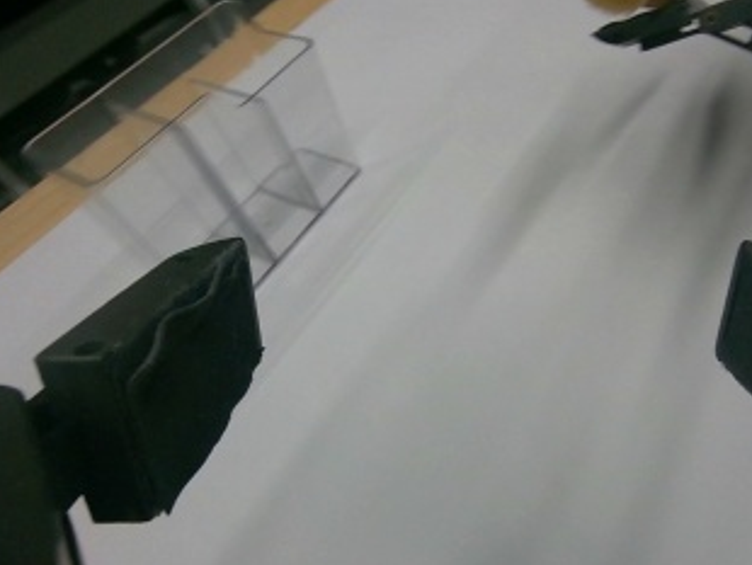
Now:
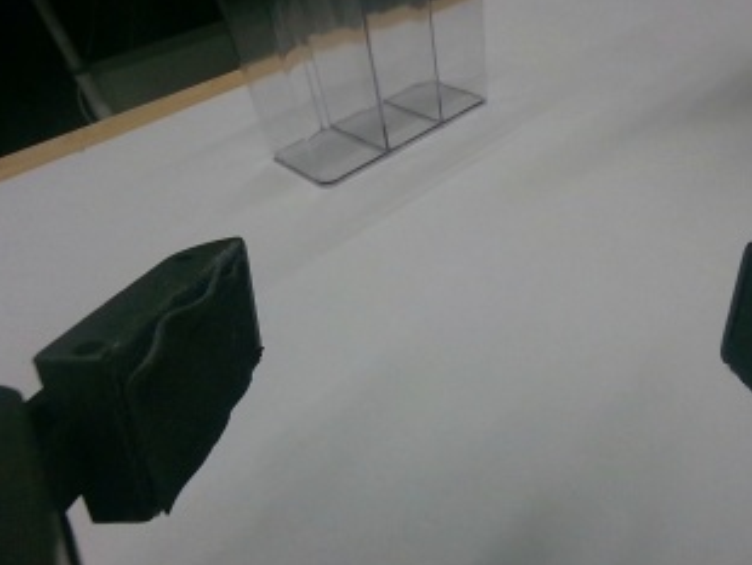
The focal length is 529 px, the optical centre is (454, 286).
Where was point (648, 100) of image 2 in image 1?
[515, 141]
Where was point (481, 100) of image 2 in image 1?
[355, 171]
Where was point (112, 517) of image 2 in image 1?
on the gripper
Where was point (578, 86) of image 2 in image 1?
[447, 130]
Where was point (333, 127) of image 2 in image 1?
hidden
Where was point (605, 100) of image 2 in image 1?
[475, 147]
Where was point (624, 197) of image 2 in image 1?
[501, 283]
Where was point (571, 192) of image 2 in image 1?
[453, 286]
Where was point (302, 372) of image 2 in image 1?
[246, 553]
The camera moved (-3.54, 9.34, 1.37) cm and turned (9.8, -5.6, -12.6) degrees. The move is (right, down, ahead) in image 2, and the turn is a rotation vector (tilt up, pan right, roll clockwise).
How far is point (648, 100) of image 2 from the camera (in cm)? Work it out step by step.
Same point in image 1: (515, 141)
Lens distortion: small
Without the rotation = (515, 141) rotated by (-9.8, 5.6, 12.6) degrees = (586, 254)
Parallax in y = 254 - 100 = 154 px
Pixels from centre = 254 - 286 = -32 px
Depth = (focal length · move down - pixels from centre · move ahead) / parallax = (529 · 9.34 - (-32) · 1.37) / 154 = (4940.86 - (-43.84)) / 154 = 4984.7 / 154 = 32.4 cm
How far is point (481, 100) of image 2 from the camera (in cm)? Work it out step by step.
Same point in image 1: (355, 171)
Lens distortion: small
Without the rotation = (355, 171) rotated by (-9.8, 5.6, 12.6) degrees = (426, 251)
Parallax in y = 251 - 100 = 151 px
Pixels from centre = 251 - 286 = -35 px
Depth = (focal length · move down - pixels from centre · move ahead) / parallax = (529 · 9.34 - (-35) · 1.37) / 151 = (4940.86 - (-47.95)) / 151 = 4988.81 / 151 = 33.0 cm
